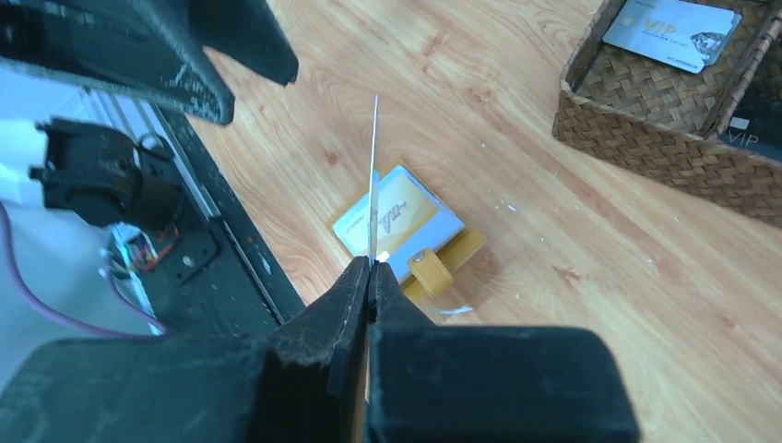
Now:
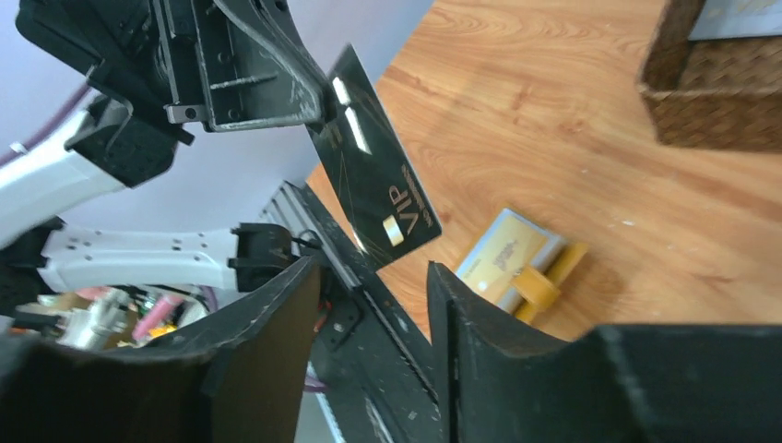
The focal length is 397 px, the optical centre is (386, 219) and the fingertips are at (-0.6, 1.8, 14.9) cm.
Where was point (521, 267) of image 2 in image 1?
[408, 235]
